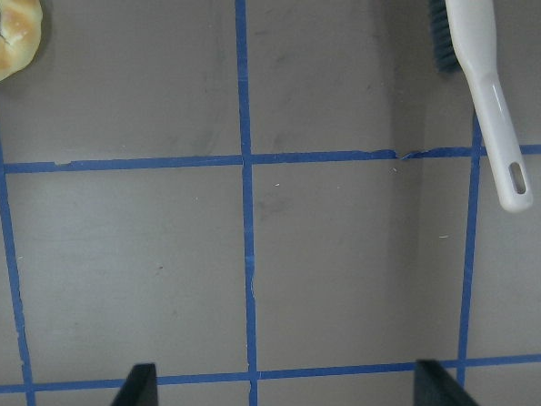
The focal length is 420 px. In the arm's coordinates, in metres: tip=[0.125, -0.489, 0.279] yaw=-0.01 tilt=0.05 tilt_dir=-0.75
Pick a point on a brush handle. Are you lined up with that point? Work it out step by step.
Brush handle: pixel (509, 173)
Where the gripper would land: (253, 239)
Gap right in the picture ~ 0.216 m
Gap up in the picture ~ 0.068 m
Picture right, in the arm's axes = (cos(yaw), sin(yaw)) = (cos(-0.01), sin(-0.01)) = (1.000, -0.010)
Picture up, in the arm's axes = (-sin(yaw), cos(yaw)) = (0.010, 1.000)
Move = gap right * picture right + gap up * picture up = 0.216 * (1.000, -0.010) + 0.068 * (0.010, 1.000) = (0.217, 0.066) m
Goal = tip + move = (0.125, -0.489) + (0.217, 0.066) = (0.342, -0.423) m
Length of the move = sqrt(0.217**2 + 0.066**2) = 0.227 m
Lined up (within 0.02 m)? 0.227 >= 0.02, so no
